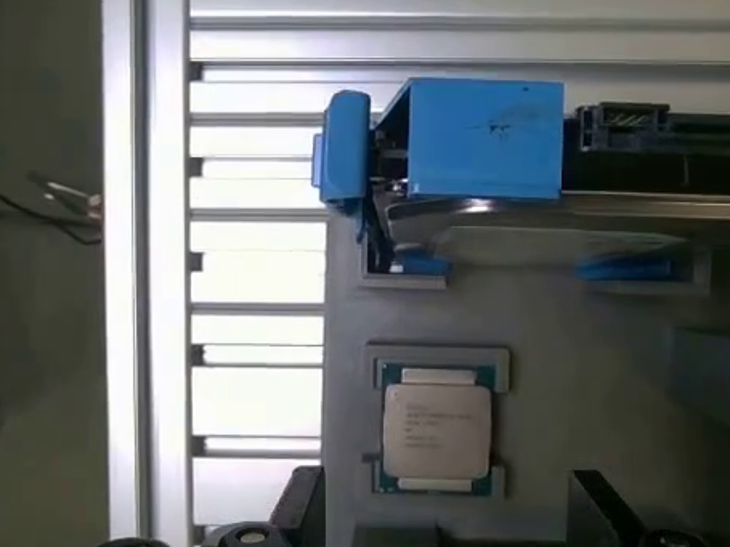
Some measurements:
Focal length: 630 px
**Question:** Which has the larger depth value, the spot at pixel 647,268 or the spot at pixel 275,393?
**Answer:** The spot at pixel 275,393

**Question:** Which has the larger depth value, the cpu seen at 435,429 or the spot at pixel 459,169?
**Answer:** The cpu seen at 435,429

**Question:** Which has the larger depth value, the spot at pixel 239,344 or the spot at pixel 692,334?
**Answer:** The spot at pixel 239,344

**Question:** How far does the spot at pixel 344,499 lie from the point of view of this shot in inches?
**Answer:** 10 inches

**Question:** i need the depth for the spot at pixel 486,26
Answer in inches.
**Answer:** 10 inches

